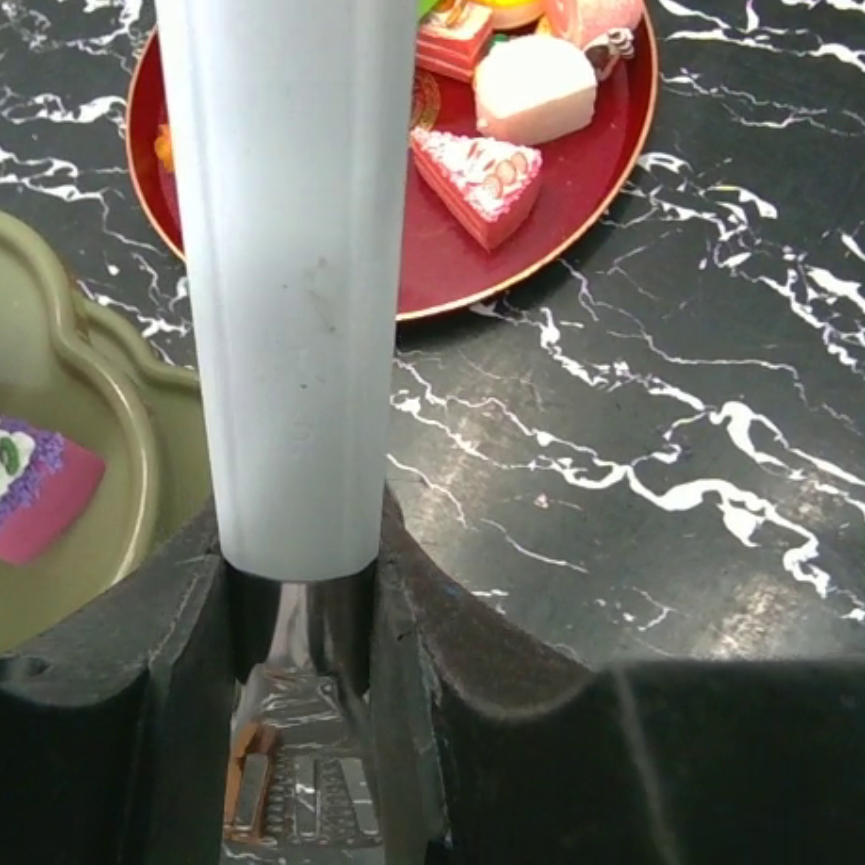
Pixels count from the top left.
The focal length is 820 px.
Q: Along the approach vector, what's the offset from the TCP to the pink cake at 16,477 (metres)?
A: 0.078m
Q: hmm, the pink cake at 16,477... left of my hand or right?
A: Left
